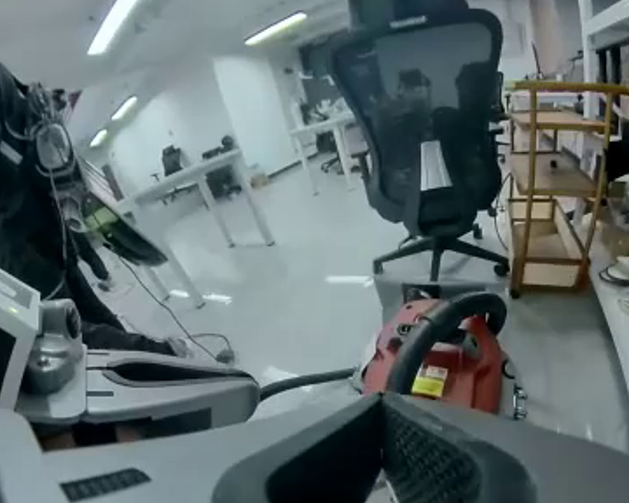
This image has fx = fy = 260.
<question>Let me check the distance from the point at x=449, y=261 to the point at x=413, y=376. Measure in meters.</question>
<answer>1.083 m</answer>
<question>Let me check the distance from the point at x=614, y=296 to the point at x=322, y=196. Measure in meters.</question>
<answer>2.695 m</answer>
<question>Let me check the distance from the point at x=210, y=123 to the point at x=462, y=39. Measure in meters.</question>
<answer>4.800 m</answer>
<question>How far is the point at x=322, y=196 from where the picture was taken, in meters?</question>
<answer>2.933 m</answer>
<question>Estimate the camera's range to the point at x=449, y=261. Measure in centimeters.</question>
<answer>121.4 cm</answer>
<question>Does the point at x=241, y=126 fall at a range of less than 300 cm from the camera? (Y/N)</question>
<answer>N</answer>
